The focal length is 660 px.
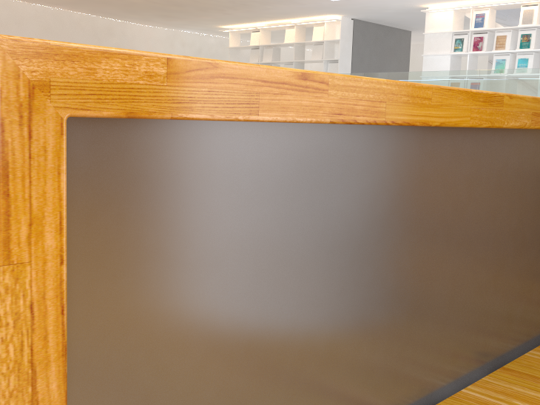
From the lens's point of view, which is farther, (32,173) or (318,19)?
(318,19)

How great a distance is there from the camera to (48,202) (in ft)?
1.43

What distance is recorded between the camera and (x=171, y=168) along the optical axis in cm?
52

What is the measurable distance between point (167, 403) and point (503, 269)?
633 millimetres

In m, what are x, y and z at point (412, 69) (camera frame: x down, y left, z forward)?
(-3.06, -3.27, 15.06)

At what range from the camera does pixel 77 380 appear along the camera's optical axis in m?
0.48

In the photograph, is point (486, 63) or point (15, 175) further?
point (486, 63)

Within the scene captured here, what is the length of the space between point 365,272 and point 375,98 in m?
0.19

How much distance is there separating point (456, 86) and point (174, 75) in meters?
3.31

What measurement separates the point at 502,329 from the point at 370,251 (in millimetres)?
405

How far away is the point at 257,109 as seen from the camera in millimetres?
567

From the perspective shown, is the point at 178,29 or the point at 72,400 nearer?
the point at 72,400

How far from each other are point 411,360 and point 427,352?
0.13ft

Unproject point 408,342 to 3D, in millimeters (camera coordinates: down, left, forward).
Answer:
(173, -172, 816)

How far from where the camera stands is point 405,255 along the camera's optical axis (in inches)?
31.1

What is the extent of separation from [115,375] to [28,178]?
172 mm

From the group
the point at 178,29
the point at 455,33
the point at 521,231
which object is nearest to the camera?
the point at 521,231

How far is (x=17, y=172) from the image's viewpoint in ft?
1.37

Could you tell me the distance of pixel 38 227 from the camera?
0.43 metres

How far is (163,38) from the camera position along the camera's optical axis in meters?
13.6

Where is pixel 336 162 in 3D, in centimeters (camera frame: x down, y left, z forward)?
(-4, -7, 67)

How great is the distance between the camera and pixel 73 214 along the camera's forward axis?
1.51 ft

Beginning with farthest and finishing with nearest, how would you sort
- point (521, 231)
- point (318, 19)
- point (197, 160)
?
point (318, 19) → point (521, 231) → point (197, 160)
